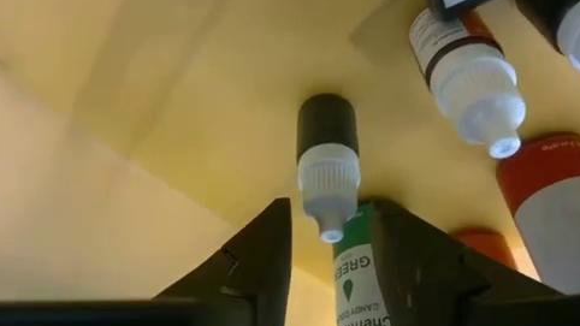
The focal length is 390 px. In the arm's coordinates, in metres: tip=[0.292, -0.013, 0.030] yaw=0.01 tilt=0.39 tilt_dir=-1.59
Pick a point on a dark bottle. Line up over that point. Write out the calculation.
Dark bottle: pixel (325, 161)
Where the gripper would land: (338, 219)
Error right in the image: about -0.004 m
Error up in the image: about 0.015 m
Image right, in the arm's axes = (cos(yaw), sin(yaw)) = (cos(0.01), sin(0.01)) = (1.000, 0.010)
Image up, in the arm's axes = (-sin(yaw), cos(yaw)) = (-0.010, 1.000)
Move = error right * image right + error up * image up = -0.004 * (1.000, 0.010) + 0.015 * (-0.010, 1.000) = (-0.004, 0.015) m
New position = tip + move = (0.292, -0.013) + (-0.004, 0.015) = (0.288, 0.002) m
Distance to move = sqrt((-0.004)^2 + 0.015^2) = 0.016 m
Already lined up (within 0.02 m)? 0.016 < 0.02, so yes
